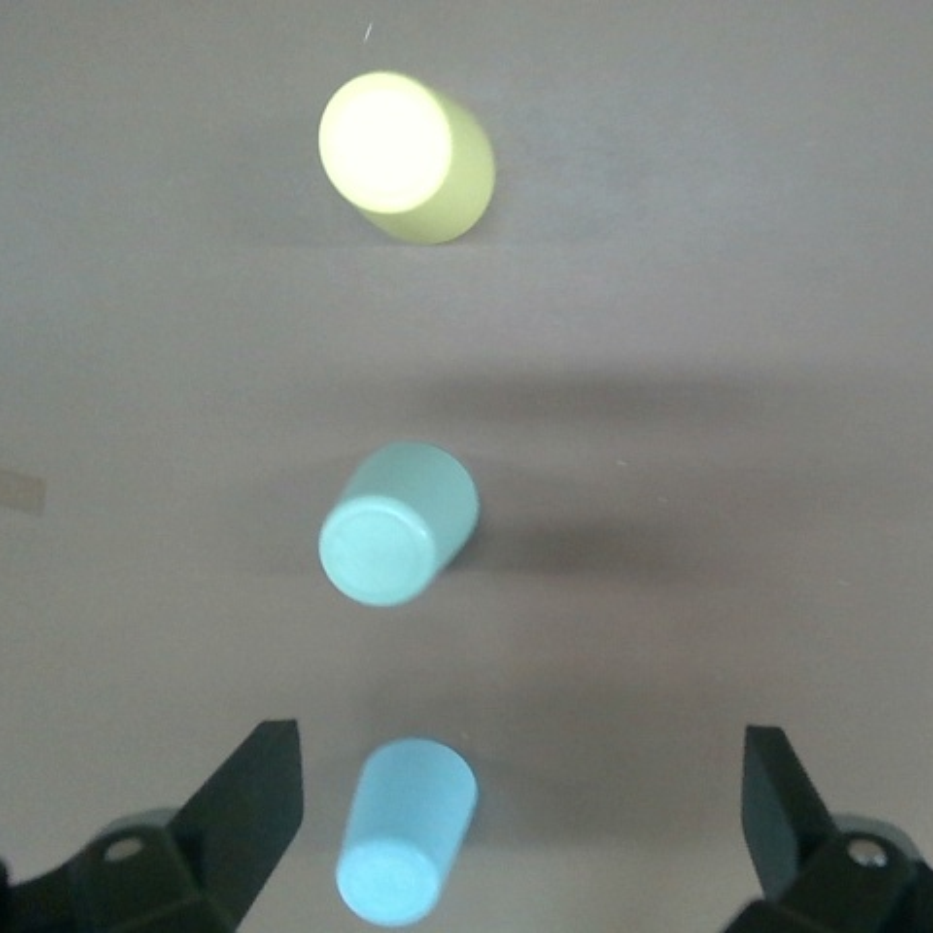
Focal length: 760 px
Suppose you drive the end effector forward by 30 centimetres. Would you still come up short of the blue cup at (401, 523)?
no
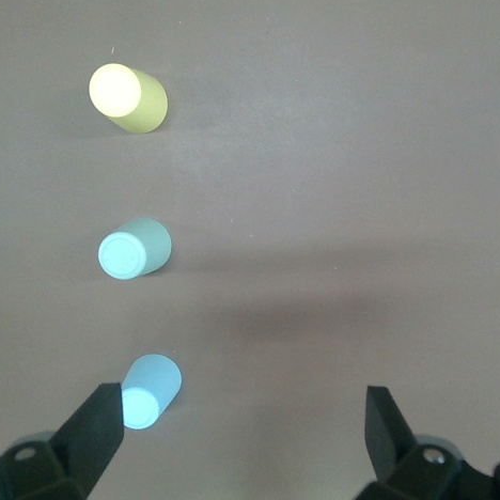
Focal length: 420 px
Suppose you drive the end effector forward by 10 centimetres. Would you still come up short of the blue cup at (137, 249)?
yes
